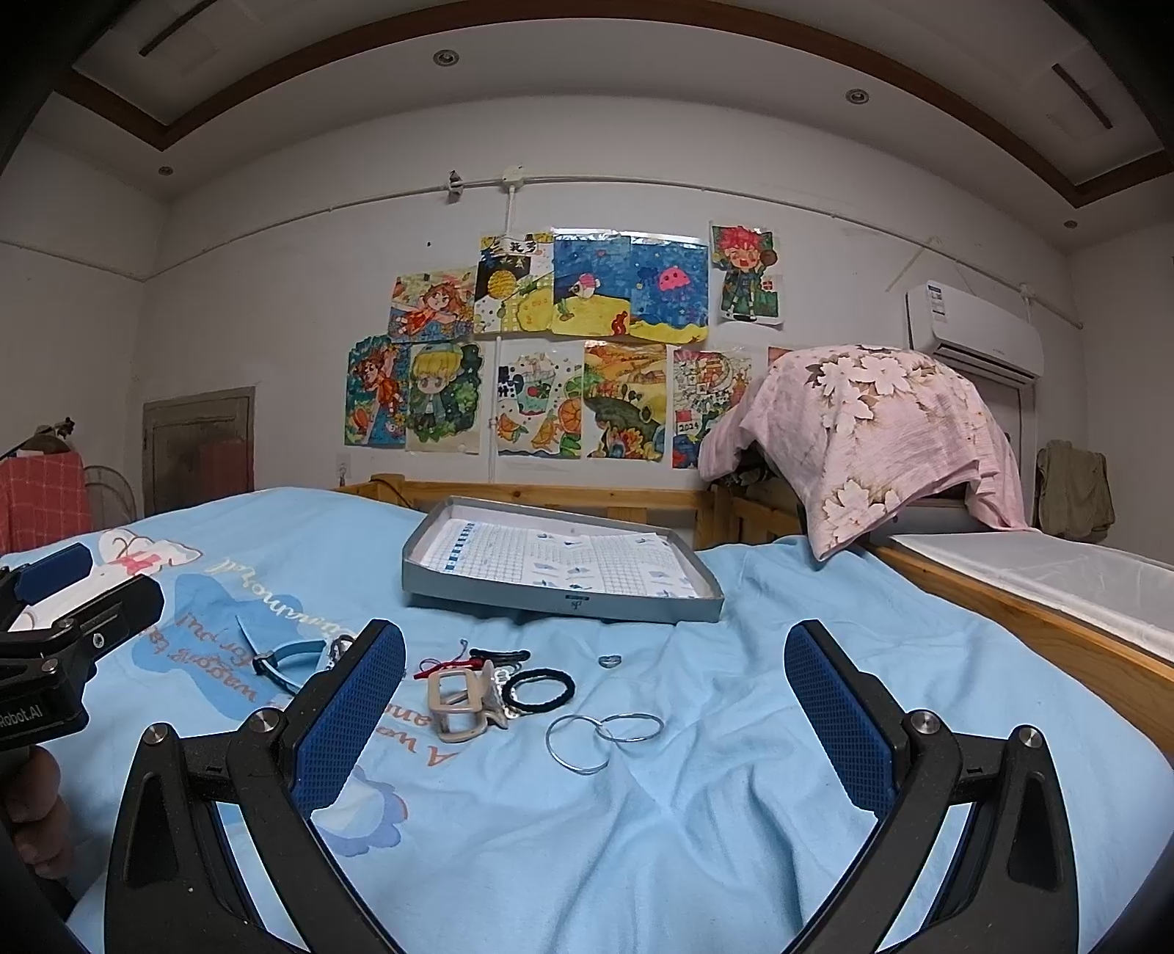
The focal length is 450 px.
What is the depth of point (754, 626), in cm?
39.6
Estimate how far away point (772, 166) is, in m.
1.23
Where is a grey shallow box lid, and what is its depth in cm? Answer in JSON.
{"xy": [566, 606], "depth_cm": 44.0}
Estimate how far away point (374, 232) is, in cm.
128.7
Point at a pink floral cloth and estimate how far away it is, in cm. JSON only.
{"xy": [881, 434], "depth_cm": 56.2}
